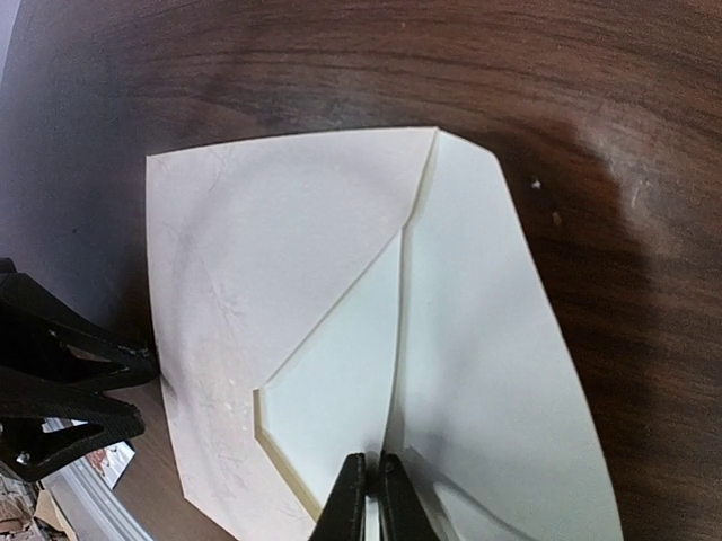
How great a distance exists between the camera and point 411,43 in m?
0.075

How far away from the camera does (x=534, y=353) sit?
0.070m

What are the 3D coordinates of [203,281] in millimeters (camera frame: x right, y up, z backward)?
(-52, -4, -115)

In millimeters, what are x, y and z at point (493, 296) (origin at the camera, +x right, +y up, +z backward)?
(25, -6, -73)

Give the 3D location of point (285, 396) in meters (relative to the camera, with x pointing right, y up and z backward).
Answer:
(-0.023, -0.037, -0.104)

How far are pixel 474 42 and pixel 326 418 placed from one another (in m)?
0.098

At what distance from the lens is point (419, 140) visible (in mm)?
77

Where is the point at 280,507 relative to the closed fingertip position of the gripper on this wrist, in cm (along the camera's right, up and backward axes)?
(-3.2, -3.1, -2.4)

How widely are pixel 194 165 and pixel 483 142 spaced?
0.292 ft

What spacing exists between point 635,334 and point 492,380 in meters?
0.031

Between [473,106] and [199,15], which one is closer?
[473,106]

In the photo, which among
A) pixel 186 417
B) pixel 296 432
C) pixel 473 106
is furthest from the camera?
pixel 186 417

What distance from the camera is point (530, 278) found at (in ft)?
0.227

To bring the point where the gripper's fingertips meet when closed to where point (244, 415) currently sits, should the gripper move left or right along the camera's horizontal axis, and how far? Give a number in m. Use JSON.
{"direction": "left", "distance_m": 0.042}

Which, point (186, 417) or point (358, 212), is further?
point (186, 417)

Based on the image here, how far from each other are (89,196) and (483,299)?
0.190 meters

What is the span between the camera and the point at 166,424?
0.148 meters

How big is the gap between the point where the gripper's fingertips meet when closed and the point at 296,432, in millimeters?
26

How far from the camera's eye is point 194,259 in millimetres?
116

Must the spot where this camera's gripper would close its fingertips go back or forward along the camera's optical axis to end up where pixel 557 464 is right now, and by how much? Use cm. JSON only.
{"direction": "back", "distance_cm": 2.2}

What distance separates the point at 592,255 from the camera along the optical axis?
0.064m

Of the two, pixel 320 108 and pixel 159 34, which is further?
pixel 159 34

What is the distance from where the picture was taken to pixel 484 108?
0.231 feet

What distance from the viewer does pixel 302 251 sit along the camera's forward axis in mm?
94

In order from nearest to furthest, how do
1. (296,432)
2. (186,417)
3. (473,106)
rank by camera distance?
1. (473,106)
2. (296,432)
3. (186,417)

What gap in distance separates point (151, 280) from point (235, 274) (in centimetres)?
5.2

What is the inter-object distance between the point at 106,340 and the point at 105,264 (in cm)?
4.8
